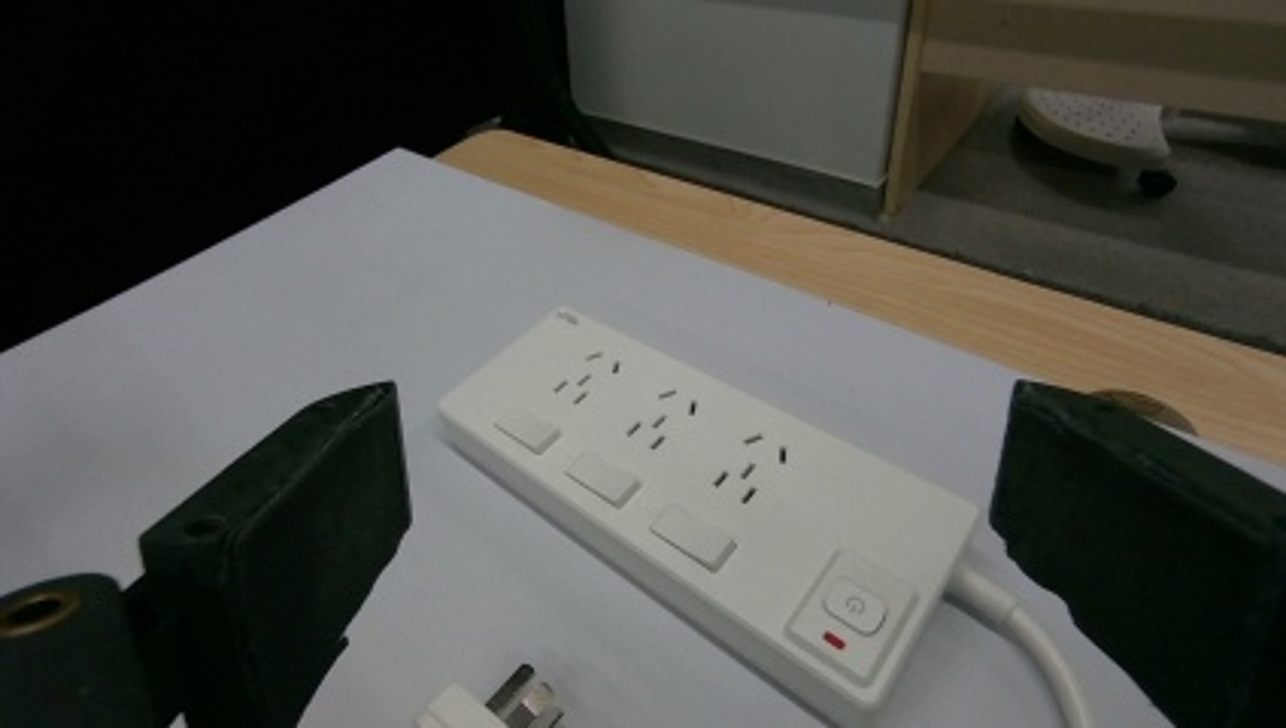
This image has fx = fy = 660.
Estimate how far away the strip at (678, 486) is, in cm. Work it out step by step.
True span: about 21.0 cm
Endpoints: (477, 374), (924, 625)
Span in pixels = sqrt((924 - 477)^2 + (625 - 374)^2) = 513 px
Distance from the camera = focal length * true span / span in pixels = 660 * 21.0 / 513 = 27.0 cm
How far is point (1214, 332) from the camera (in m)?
1.158
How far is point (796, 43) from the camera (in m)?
1.377
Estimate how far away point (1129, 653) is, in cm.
7.3
